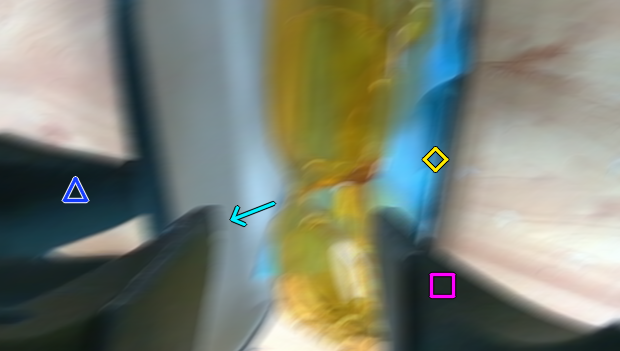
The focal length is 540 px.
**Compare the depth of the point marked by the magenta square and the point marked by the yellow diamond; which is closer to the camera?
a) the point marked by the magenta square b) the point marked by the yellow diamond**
a

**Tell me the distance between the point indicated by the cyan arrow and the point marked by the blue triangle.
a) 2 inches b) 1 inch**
a

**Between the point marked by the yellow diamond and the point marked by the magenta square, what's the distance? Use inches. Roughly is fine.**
3 inches.

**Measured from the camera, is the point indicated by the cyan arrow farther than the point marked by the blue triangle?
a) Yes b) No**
a

